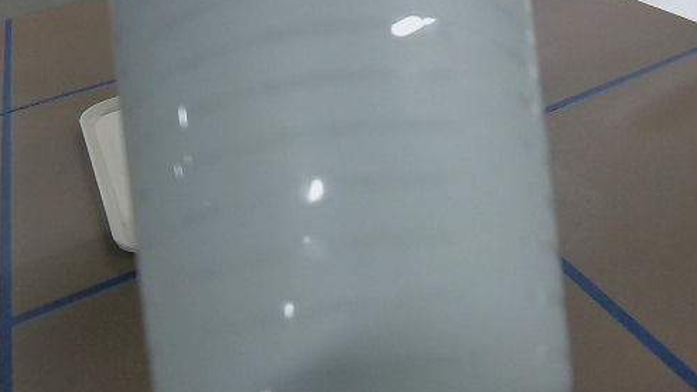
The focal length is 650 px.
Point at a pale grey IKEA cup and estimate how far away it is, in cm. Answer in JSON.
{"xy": [349, 259], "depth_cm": 8.8}
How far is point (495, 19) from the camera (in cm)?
10.9
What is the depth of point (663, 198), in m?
0.540
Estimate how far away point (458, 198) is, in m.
0.094
